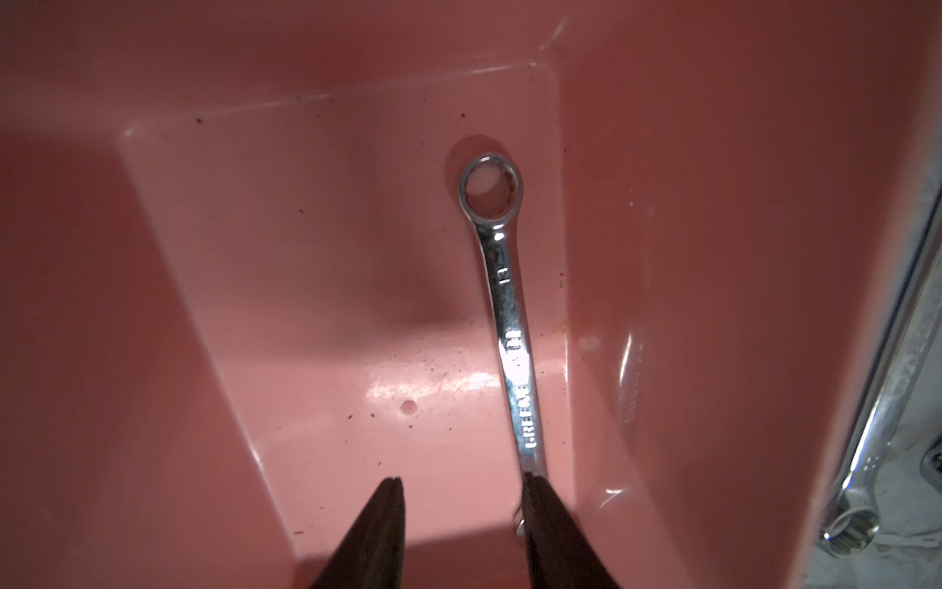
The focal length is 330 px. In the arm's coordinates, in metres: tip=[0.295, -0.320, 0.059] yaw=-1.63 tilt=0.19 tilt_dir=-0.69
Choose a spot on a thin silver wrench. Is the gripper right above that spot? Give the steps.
Thin silver wrench: pixel (495, 231)
Spot straight below the gripper: (455, 406)
Error right in the image: about 0.013 m
Error up in the image: about 0.065 m
Image right, in the arm's axes = (cos(yaw), sin(yaw)) = (cos(-1.63), sin(-1.63)) = (-0.059, -0.998)
Image up, in the arm's axes = (-sin(yaw), cos(yaw)) = (0.998, -0.059)
Move = error right * image right + error up * image up = 0.013 * (-0.059, -0.998) + 0.065 * (0.998, -0.059) = (0.064, -0.017) m
New position = tip + move = (0.295, -0.320) + (0.064, -0.017) = (0.359, -0.337) m
Length of the move = sqrt(0.064^2 + (-0.017)^2) = 0.066 m
Lined up (within 0.02 m)? 0.066 >= 0.02, so no
